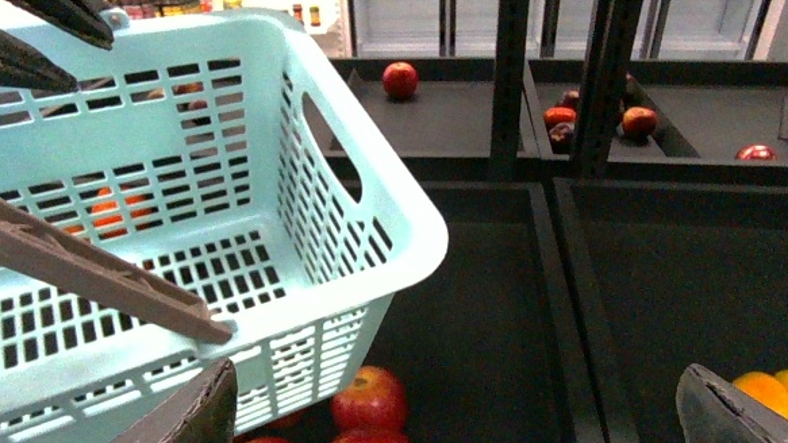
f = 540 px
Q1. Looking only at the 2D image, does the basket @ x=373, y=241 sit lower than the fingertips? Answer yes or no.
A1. No

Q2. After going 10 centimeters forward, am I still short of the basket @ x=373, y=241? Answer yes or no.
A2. Yes

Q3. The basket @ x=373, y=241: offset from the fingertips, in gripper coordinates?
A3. Left 3.4 centimeters, down 9.1 centimeters and forward 22.6 centimeters

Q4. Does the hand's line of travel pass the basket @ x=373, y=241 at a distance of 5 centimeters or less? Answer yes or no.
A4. No

